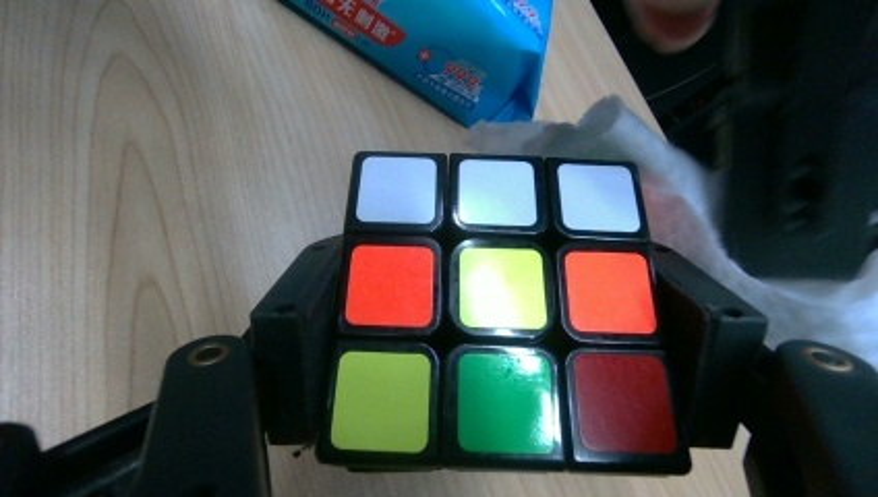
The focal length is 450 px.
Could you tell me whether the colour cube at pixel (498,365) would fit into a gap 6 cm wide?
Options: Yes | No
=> Yes
